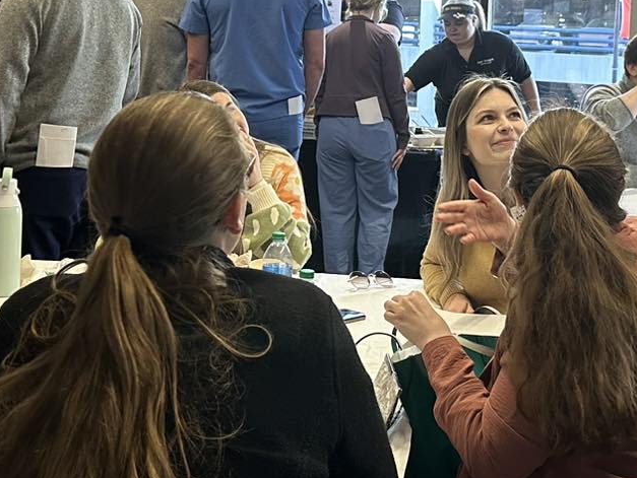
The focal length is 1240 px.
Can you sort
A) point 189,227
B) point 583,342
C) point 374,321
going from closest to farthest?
point 189,227 → point 583,342 → point 374,321

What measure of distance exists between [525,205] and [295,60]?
3140 millimetres

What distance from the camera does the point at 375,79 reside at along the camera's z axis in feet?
18.1

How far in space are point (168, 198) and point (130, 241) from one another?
6 centimetres

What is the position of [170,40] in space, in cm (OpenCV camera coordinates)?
(-63, -85, 522)

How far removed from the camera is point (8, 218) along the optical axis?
2.60 metres

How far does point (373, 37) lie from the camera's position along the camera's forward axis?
550 centimetres

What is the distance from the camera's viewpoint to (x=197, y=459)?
3.99 feet

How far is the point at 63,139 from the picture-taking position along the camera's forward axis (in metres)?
3.65

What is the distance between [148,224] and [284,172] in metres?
2.07

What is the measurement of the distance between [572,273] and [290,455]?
56cm

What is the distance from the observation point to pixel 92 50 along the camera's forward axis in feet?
12.2

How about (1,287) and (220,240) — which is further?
(1,287)

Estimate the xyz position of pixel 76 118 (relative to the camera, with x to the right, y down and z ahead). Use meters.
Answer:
(-0.73, -0.37, 3.73)

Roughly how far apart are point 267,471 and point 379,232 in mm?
4418

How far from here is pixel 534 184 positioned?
181cm

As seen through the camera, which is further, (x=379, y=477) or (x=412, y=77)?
(x=412, y=77)

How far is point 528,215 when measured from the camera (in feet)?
5.67

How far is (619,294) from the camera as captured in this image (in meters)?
1.66

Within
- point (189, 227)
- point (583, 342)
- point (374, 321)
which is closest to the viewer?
point (189, 227)

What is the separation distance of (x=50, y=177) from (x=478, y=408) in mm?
2240

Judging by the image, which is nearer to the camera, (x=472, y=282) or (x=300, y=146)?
(x=472, y=282)

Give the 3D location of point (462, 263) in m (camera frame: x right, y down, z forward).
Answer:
(0.32, 0.05, 2.74)
